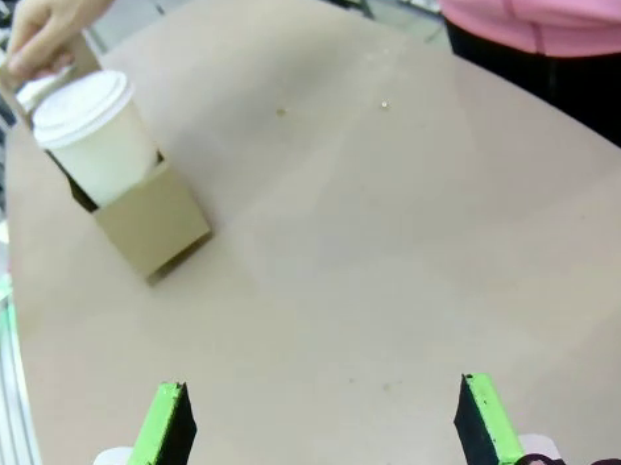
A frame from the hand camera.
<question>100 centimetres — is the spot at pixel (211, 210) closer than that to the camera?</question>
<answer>Yep</answer>
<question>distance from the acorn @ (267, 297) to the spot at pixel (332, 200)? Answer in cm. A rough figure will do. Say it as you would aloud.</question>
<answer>Not in this picture</answer>
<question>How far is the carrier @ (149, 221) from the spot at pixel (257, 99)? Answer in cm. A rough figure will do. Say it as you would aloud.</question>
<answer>Twenty-five centimetres</answer>
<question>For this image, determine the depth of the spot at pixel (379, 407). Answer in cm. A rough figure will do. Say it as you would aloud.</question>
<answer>Thirty-one centimetres</answer>
